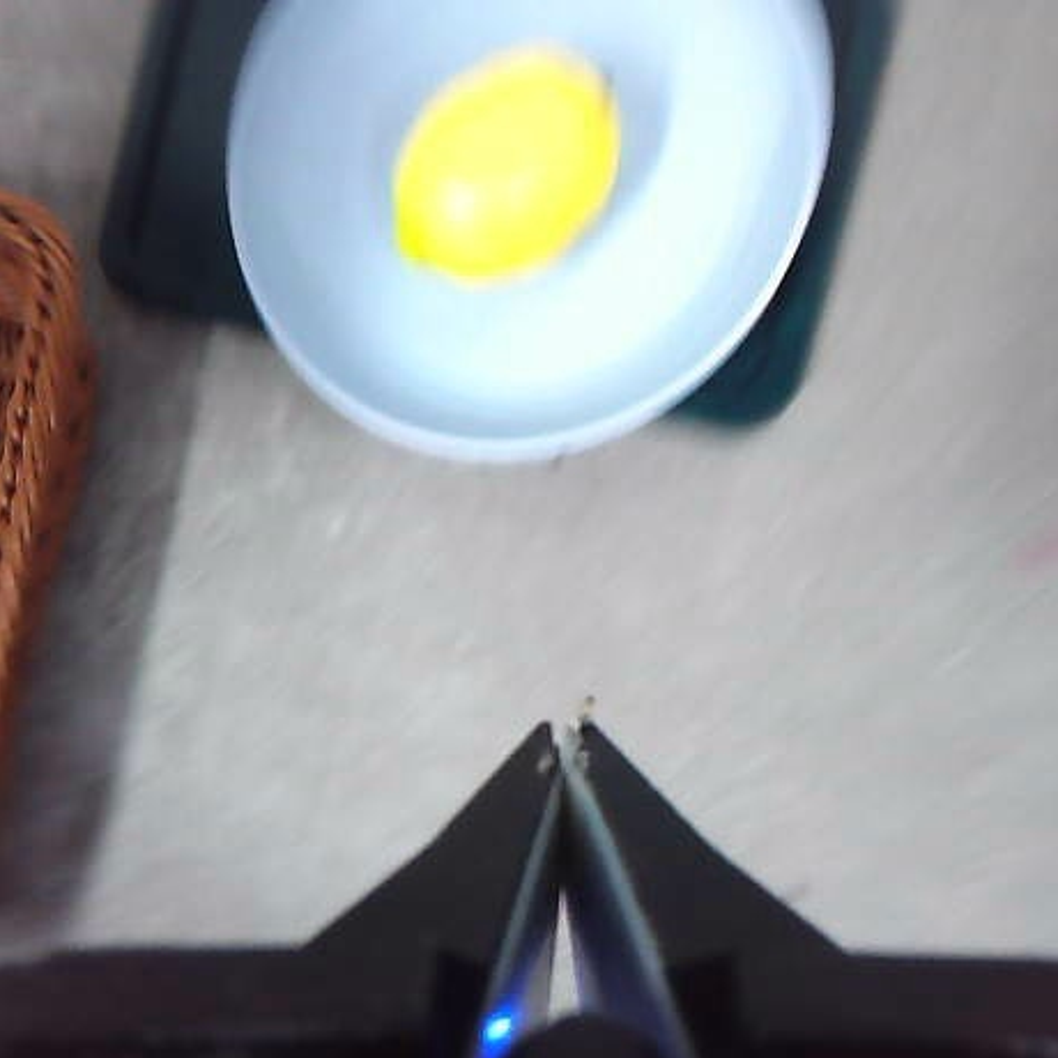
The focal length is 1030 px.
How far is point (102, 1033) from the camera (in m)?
0.052
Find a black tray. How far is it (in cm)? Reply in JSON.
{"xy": [166, 231], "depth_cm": 38.8}
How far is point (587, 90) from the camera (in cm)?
30.5
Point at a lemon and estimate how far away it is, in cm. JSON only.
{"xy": [509, 155], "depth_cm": 30.2}
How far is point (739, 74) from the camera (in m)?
0.336
